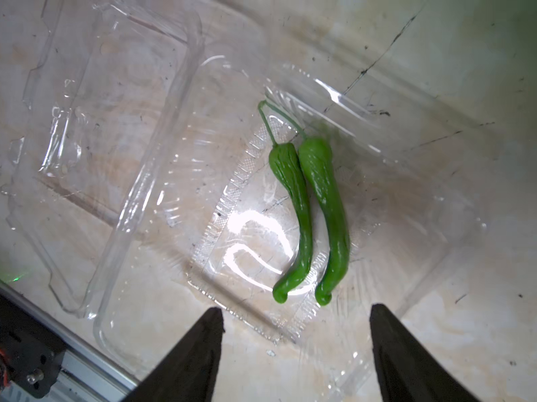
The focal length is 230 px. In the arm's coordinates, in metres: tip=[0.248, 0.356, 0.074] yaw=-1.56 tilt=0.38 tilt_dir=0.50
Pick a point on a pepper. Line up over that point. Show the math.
Pepper: pixel (283, 158)
Spot straight below the gripper: (309, 266)
Error right in the image ≈ -0.015 m
Error up in the image ≈ 0.068 m
Image right, in the arm's axes = (cos(yaw), sin(yaw)) = (cos(-1.56), sin(-1.56)) = (0.011, -1.000)
Image up, in the arm's axes = (-sin(yaw), cos(yaw)) = (1.000, 0.011)
Move = error right × image right + error up × image up = -0.015 × (0.011, -1.000) + 0.068 × (1.000, 0.011) = (0.068, 0.016) m
Target = tip + move = (0.248, 0.356) + (0.068, 0.016) = (0.316, 0.372) m
Length of the move = √(0.068² + 0.016²) = 0.070 m
Lined up before the move (within 0.02 m)? 0.070 ≥ 0.02, so no
